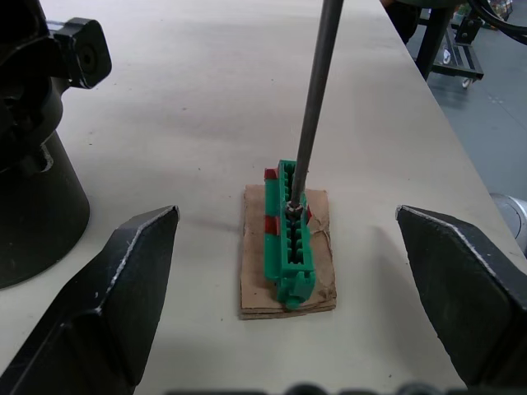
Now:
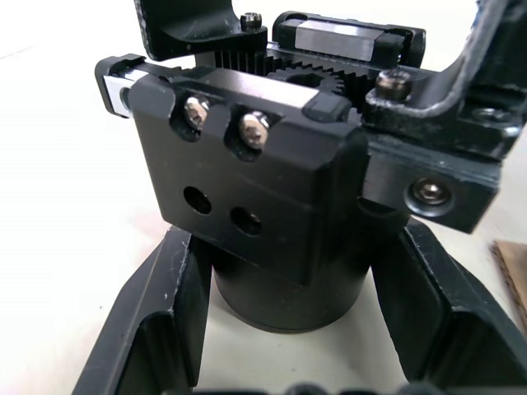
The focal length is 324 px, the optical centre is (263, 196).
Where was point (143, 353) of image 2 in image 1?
on the gripper
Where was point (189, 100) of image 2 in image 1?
out of view
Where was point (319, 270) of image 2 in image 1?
on the gripper
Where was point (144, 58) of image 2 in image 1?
out of view
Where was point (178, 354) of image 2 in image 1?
on the gripper
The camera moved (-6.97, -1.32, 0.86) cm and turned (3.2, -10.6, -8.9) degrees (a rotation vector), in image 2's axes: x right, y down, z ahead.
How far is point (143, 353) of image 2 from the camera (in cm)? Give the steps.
Match in image 1: it moves with the camera, so can't triangulate
Depth ~ 5.7 cm
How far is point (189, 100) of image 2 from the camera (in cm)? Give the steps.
Match in image 1: out of view, so can't triangulate
Depth ~ 5.5 cm
